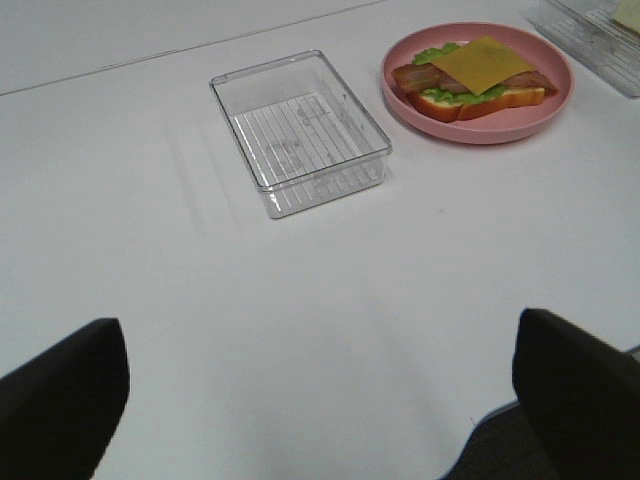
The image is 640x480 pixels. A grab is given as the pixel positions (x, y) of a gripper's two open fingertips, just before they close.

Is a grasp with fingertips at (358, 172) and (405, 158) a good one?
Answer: No

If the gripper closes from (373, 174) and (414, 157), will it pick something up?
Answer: No

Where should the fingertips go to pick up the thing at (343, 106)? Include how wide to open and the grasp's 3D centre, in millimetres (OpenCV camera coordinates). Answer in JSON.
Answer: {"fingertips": [[330, 121], [369, 108]], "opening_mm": 48, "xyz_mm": [35, -113, 538]}

